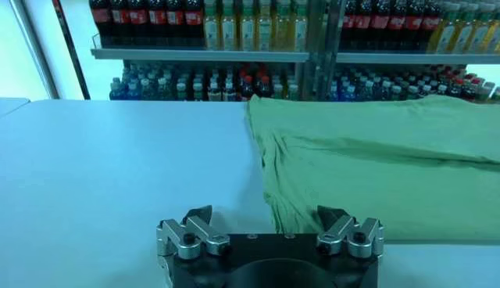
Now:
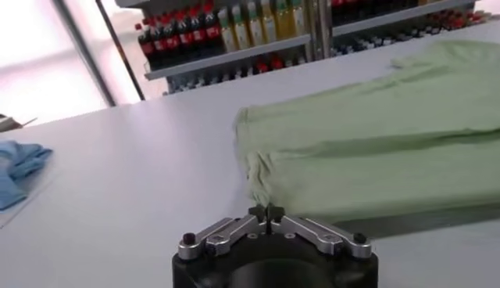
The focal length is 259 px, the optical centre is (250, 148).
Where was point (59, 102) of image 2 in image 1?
out of view
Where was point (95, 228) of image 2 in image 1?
out of view
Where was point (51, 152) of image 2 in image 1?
out of view
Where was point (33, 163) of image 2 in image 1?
out of view
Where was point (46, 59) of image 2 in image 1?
out of view
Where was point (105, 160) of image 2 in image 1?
out of view
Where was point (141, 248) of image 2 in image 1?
out of view
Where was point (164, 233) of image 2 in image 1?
out of view
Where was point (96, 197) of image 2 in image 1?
out of view
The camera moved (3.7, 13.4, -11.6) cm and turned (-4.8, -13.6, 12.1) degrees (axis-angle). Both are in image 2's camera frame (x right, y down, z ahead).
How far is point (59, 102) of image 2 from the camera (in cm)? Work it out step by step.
Same point in image 1: out of view, so can't triangulate
Depth ≈ 211.4 cm
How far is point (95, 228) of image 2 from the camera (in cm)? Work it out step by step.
Same point in image 1: out of view, so can't triangulate
Depth ≈ 32.5 cm
